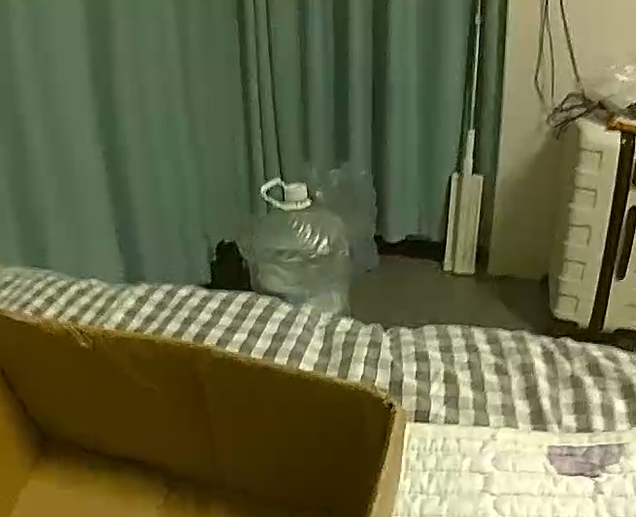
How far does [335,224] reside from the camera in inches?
62.92

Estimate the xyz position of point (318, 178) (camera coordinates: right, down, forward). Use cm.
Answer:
(0.0, -27.2, 202.5)

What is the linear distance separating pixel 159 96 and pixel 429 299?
1080 millimetres

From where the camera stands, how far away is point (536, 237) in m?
1.99

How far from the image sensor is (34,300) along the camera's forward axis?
19.89 inches

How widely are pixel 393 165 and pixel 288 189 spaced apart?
0.66 meters

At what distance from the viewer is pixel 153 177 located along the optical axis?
175.7cm

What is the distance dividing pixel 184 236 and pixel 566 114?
1.28 meters

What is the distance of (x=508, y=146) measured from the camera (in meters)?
1.92

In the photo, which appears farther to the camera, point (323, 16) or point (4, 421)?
point (323, 16)

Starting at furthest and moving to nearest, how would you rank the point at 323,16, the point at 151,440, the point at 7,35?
the point at 323,16 → the point at 7,35 → the point at 151,440

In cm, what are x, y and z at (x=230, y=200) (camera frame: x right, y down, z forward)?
(-32.0, -21.8, 219.6)

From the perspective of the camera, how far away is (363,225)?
6.649 feet

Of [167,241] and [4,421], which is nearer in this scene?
[4,421]

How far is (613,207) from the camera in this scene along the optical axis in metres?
1.44

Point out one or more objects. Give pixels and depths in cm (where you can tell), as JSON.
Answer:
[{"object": "water jug", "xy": [300, 252]}, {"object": "white suitcase", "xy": [611, 232], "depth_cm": 146.2}, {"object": "grey checked blanket", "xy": [480, 363], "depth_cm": 38.4}]

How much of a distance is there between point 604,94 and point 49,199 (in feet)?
4.66

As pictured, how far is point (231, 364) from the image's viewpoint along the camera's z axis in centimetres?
23.6
